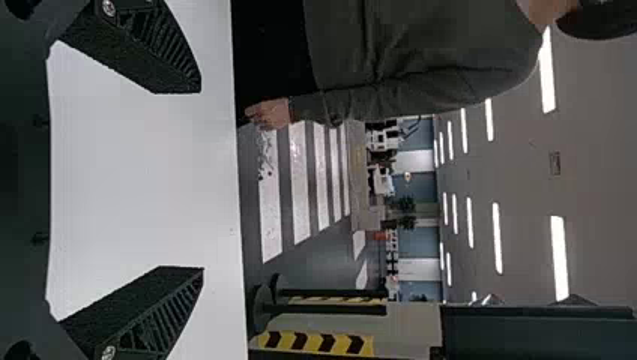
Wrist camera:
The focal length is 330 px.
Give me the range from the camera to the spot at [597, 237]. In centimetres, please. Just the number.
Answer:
285
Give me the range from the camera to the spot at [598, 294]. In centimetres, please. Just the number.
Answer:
286
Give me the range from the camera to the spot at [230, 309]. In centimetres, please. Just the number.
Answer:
54
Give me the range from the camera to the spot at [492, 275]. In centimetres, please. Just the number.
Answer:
624
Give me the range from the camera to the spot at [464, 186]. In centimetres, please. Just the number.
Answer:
844
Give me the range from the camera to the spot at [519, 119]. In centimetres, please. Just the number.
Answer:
453
